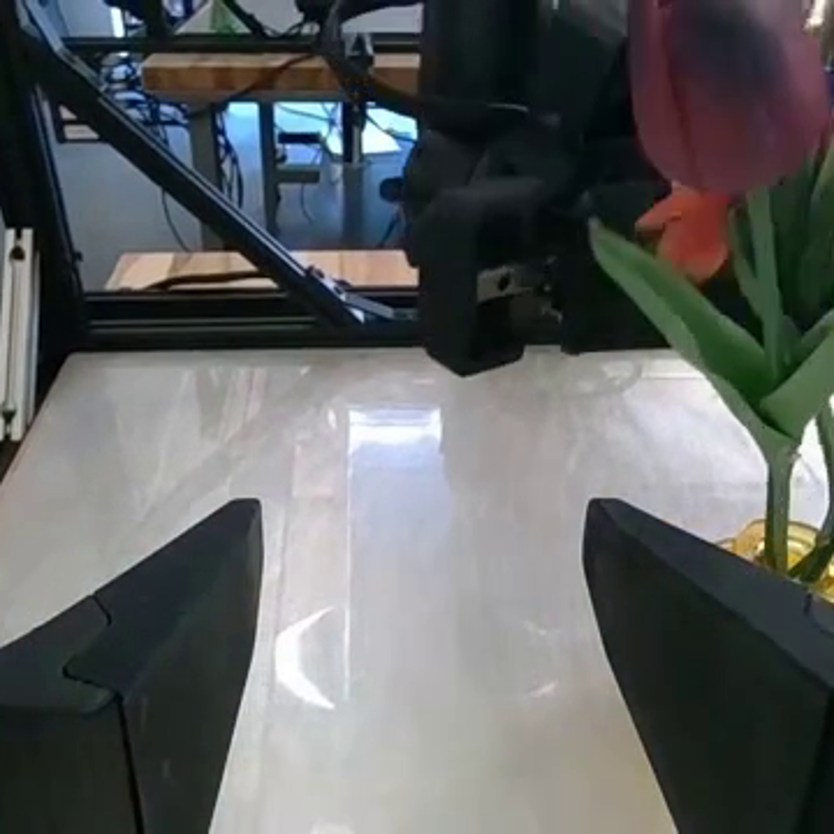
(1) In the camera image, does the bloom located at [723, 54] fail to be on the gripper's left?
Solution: yes
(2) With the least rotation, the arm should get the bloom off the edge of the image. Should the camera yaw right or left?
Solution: left
